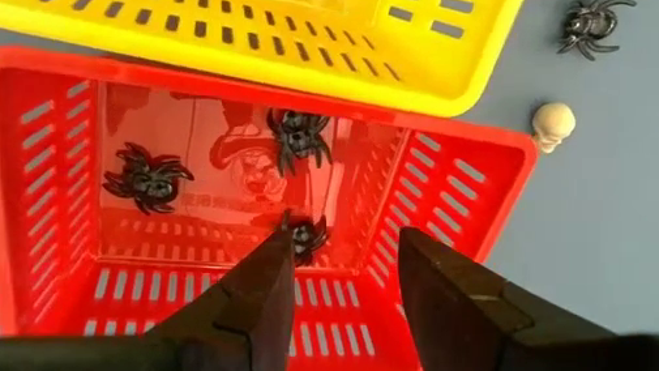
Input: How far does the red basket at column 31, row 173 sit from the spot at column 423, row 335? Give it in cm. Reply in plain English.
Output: The distance of the spot at column 423, row 335 from the red basket at column 31, row 173 is about 11.0 cm.
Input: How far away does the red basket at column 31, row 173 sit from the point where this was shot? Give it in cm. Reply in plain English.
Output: Looking through the camera, the red basket at column 31, row 173 is about 11.1 cm away.
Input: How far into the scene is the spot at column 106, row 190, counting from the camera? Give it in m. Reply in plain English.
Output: From the lens, the spot at column 106, row 190 is about 0.162 m away.
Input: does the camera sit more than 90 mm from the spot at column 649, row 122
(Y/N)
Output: Y
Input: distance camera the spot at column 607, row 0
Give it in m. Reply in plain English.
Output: From the lens, the spot at column 607, row 0 is about 0.184 m away.
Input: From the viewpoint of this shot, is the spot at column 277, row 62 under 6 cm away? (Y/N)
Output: N
